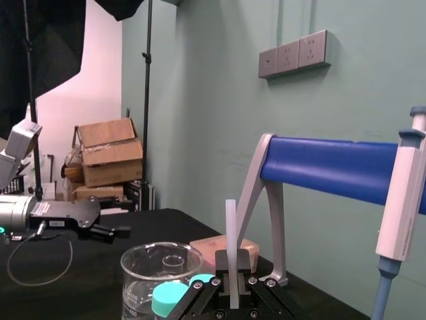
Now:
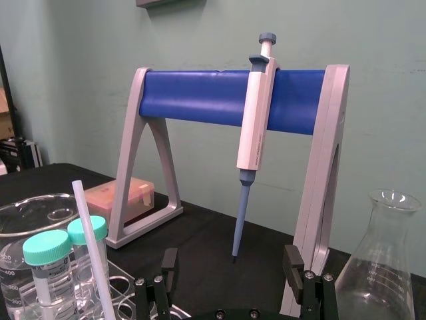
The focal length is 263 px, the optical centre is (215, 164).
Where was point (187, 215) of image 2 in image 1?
[292, 288]
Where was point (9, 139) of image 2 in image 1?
[135, 181]
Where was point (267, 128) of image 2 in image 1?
[419, 211]
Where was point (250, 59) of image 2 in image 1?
[400, 133]
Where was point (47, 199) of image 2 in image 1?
[172, 246]
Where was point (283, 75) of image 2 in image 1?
out of view
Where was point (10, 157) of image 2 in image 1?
[133, 195]
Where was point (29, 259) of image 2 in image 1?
[156, 307]
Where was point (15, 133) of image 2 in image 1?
[142, 176]
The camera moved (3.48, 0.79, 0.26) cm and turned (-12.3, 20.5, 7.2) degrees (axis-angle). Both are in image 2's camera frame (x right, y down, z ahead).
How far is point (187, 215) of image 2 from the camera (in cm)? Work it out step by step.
Same point in image 1: (292, 288)
Lens distortion: small
With the camera's turn undone = (292, 288) rotated by (12.3, -20.5, -7.2) degrees = (204, 217)
Shift in x = 204 − 187 = 17 px
Pixels from centre = 204 − 215 = -11 px
Depth = (focal length × move right − pixels from centre × move ahead) ÷ shift = (263 × 3.48 − (-11) × 0.26) ÷ 17 = (915.24 − (-2.86)) ÷ 17 = 918.1 ÷ 17 = 54.0 cm
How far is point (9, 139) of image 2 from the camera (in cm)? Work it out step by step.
Same point in image 1: (135, 181)
Lens distortion: small
With the camera's turn undone = (135, 181) rotated by (12.3, -20.5, -7.2) degrees = (13, 140)
Shift in x = 13 − 9 = 4 px, too small to triangulate
Depth by eye ≈ 158.0 cm
